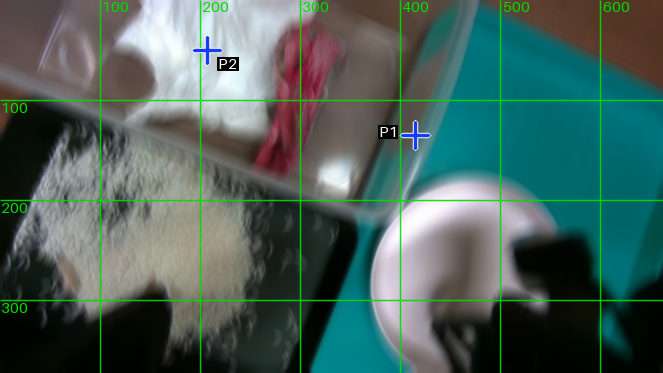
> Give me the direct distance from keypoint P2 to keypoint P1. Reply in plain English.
Keypoint P1 lies at a distance from keypoint P2 of about 0.170 metres.
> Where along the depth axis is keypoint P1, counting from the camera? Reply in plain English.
Keypoint P1 lies at roughly 0.223 metres from the camera.
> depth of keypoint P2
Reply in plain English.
Keypoint P2 is at a depth of 0.258 metres.
